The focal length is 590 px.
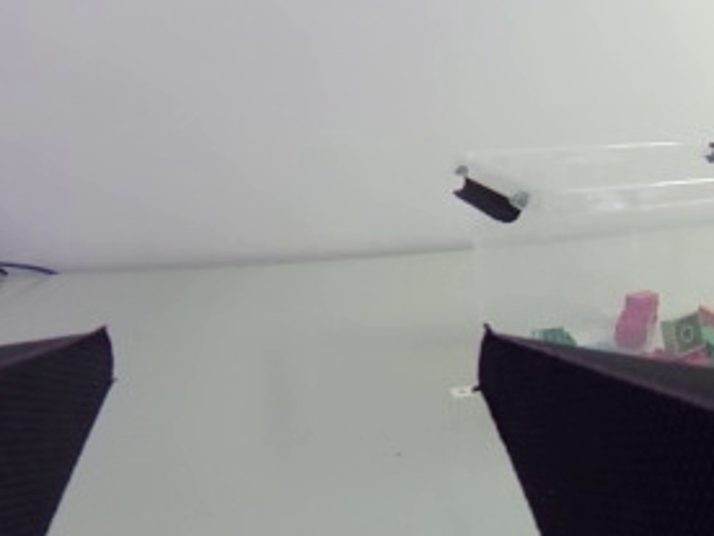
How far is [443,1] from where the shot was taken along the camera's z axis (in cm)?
72.7

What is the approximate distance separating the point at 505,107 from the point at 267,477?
0.61m

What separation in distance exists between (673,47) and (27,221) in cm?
102.6

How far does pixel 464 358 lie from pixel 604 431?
1.518 feet

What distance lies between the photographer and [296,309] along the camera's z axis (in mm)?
651

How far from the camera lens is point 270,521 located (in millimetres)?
330

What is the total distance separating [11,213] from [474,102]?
68.2 cm

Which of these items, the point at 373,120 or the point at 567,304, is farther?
the point at 373,120

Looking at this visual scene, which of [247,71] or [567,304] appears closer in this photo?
[567,304]

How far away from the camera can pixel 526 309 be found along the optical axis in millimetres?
413

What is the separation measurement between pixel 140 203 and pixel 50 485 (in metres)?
0.74

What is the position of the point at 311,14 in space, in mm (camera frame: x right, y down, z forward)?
(-55, -329, 711)

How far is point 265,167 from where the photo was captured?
0.77 metres

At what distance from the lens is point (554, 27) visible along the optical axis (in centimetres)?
75.8

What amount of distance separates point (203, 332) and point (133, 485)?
9.98 inches

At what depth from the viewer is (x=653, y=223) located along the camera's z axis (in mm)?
362

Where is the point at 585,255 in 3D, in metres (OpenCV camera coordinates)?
(0.151, -0.005, 0.367)

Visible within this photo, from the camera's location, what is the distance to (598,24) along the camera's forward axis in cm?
76.5

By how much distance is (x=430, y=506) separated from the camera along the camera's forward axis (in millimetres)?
342

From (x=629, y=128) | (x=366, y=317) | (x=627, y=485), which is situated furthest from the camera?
(x=629, y=128)

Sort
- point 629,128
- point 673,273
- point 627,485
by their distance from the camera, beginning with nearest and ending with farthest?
point 627,485 < point 673,273 < point 629,128

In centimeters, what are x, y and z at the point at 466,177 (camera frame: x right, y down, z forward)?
(8.9, -7.1, 46.2)

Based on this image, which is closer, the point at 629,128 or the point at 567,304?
the point at 567,304
